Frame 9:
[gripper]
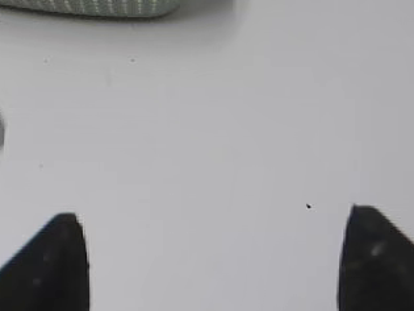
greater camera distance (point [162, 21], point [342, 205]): point [162, 21]
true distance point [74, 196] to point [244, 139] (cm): 11.5
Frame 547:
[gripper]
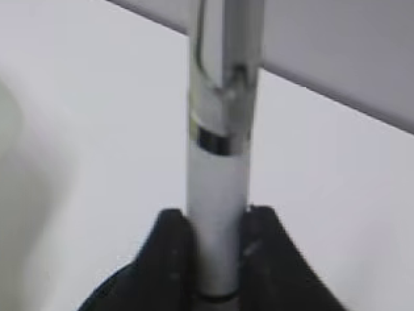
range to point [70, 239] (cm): 29.4
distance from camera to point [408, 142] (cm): 33.5
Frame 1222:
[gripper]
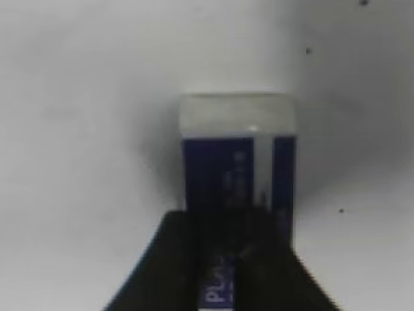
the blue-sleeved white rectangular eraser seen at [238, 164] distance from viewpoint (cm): 11.1
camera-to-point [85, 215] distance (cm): 12.6
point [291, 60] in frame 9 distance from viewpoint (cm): 46.6
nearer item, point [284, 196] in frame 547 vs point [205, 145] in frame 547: point [205, 145] in frame 547
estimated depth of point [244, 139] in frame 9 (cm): 42.3
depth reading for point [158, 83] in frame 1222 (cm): 10.8
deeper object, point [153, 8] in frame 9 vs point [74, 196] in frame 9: point [153, 8] in frame 9
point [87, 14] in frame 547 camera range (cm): 37.4
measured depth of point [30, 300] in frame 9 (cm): 8.9
